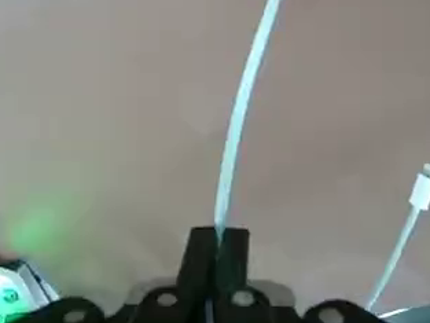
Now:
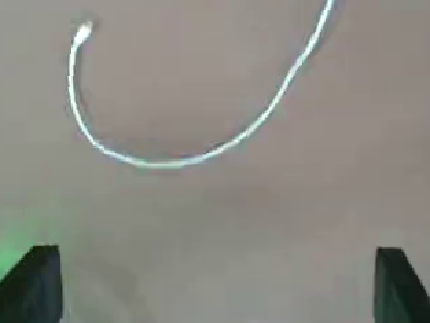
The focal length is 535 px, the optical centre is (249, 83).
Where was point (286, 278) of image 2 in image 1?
[313, 195]
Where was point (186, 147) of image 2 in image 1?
[176, 63]
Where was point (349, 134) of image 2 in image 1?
[348, 11]
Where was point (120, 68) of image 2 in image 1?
out of view
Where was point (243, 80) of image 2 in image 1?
out of view
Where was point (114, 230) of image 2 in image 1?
[124, 171]
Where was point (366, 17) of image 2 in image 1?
out of view
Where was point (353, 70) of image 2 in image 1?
out of view
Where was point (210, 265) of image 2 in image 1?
[230, 194]
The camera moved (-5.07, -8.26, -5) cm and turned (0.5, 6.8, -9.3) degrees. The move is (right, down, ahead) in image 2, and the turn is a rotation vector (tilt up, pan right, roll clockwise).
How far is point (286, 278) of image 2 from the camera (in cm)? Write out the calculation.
Same point in image 1: (313, 195)
Lens distortion: small
With the camera's turn undone = (313, 195) rotated by (-0.5, -6.8, 9.3) degrees = (230, 203)
Disparity in y = 203 - 278 = -75 px
Pixels from centre = 203 - 83 = 120 px
Depth = (focal length * move down - pixels from centre * move ahead) / disparity = (535 * (-8.26) - 120 * (-5)) / (-75) = (-4419.1 - (-600)) / (-75) = -3819.1 / (-75) = 50.9 cm
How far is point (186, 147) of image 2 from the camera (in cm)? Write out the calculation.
Same point in image 1: (176, 63)
Lens distortion: small
With the camera's turn undone = (176, 63) rotated by (-0.5, -6.8, 9.3) degrees = (114, 50)
Disparity in y = 50 - 147 = -97 px
Pixels from centre = 50 - 83 = -33 px
Depth = (focal length * move down - pixels from centre * move ahead) / disparity = (535 * (-8.26) - (-33) * (-5)) / (-97) = (-4419.1 - 165) / (-97) = -4584.1 / (-97) = 47.3 cm
